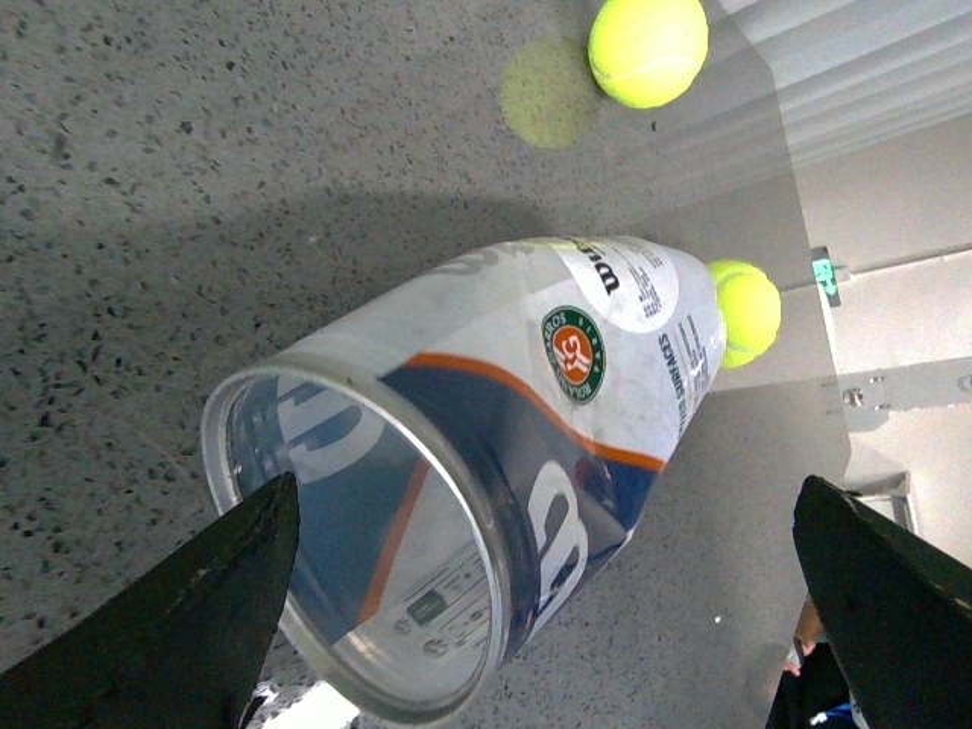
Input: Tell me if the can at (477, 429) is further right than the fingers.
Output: no
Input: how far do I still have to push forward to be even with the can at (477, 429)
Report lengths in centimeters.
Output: approximately 1.6 centimeters
